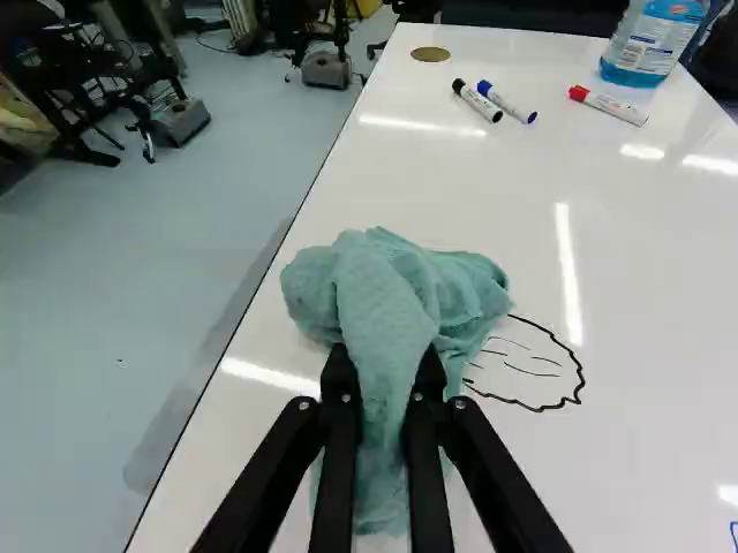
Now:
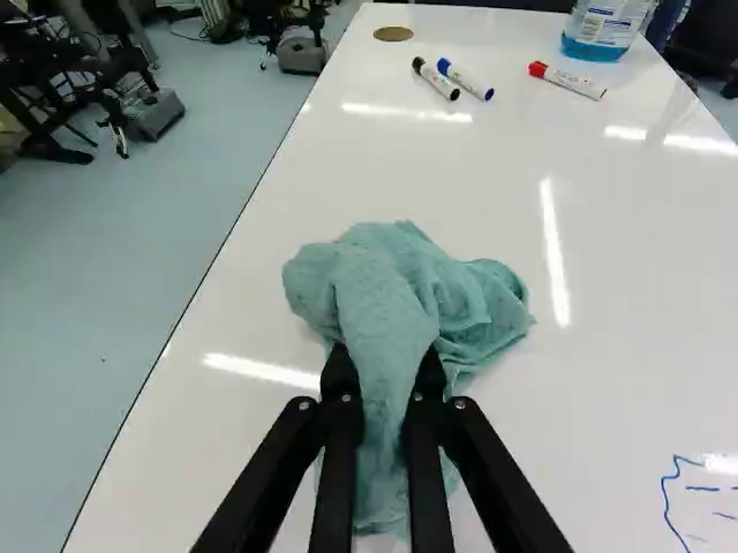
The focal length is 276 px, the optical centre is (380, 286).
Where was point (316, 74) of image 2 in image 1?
[339, 88]
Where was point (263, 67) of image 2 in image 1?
[287, 79]
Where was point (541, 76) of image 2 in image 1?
[581, 100]
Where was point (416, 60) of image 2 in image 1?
[457, 82]
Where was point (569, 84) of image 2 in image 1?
[610, 109]
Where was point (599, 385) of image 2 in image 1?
[667, 426]
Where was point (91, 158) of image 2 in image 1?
[118, 161]
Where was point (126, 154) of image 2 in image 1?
[152, 159]
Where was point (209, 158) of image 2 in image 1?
[232, 165]
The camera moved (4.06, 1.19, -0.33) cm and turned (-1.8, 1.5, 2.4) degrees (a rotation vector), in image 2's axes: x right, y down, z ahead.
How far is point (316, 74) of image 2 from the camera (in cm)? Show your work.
In image 1: (339, 88)
Lens distortion: small
Corrected for the turn = (339, 88) rotated by (1.8, -1.5, -2.4) degrees = (322, 76)
Shift in x = 322 - 316 = 6 px, too small to triangulate
Depth ~ 206.3 cm
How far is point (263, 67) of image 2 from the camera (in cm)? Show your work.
In image 1: (287, 79)
Lens distortion: small
Corrected for the turn = (287, 79) rotated by (1.8, -1.5, -2.4) degrees = (267, 67)
Shift in x = 267 - 263 = 4 px, too small to triangulate
Depth ~ 218.6 cm
